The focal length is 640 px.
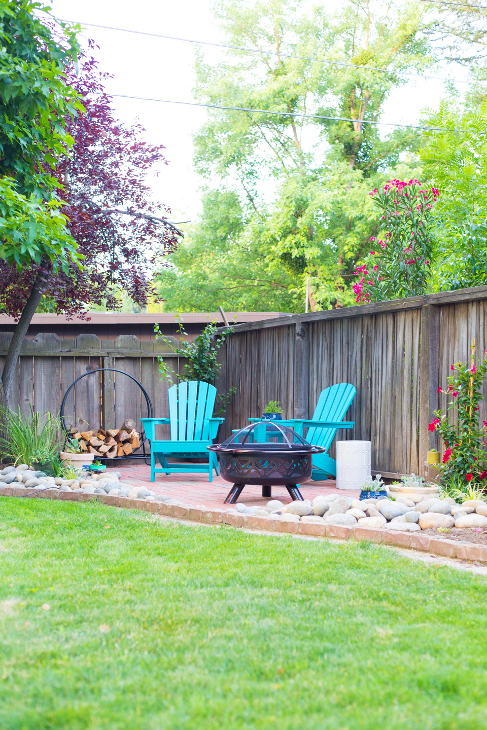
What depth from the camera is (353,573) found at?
2.58 m

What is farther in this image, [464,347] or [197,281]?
[197,281]

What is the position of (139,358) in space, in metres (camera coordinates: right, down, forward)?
(-1.24, -0.08, 7.59)

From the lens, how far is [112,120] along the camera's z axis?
21.8ft

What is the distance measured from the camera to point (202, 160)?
1803 centimetres

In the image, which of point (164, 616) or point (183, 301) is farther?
point (183, 301)

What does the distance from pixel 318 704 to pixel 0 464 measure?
17.4 ft

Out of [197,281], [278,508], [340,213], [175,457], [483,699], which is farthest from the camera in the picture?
[197,281]

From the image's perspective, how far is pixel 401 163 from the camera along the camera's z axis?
620 inches

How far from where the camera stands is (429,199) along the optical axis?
602 cm

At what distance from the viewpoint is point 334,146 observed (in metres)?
16.4

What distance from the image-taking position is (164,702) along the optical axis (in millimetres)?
1473

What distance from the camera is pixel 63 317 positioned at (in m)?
10.5

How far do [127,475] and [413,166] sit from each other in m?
11.8

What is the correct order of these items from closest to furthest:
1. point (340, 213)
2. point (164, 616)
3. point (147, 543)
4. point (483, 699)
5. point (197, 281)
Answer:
1. point (483, 699)
2. point (164, 616)
3. point (147, 543)
4. point (340, 213)
5. point (197, 281)

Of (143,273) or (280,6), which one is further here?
(280,6)

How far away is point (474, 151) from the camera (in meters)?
7.87

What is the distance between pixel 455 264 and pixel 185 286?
40.4 ft

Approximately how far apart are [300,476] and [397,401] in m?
1.23

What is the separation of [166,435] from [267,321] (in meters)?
1.93

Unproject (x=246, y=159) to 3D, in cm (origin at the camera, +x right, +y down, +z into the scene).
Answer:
(8, -563, 1742)

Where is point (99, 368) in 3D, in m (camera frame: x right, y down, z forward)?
(-1.65, 0.04, 7.30)

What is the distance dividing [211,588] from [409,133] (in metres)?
15.6
